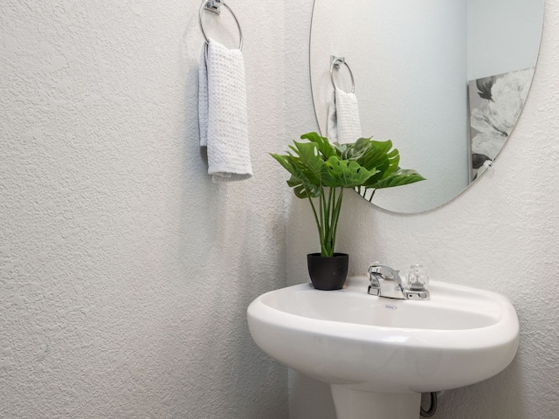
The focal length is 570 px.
From one end to the other, the white towel at (224, 113) is roughly thirty-six centimetres.
Along its longest axis, the white sink rim measures fifty-one centimetres.
The estimated width of the white towel at (224, 113) is twelve centimetres.
The camera is separated from the white sink rim by one hundred eight centimetres.
Side to side, the width of the black ceramic pot is about ten centimetres.
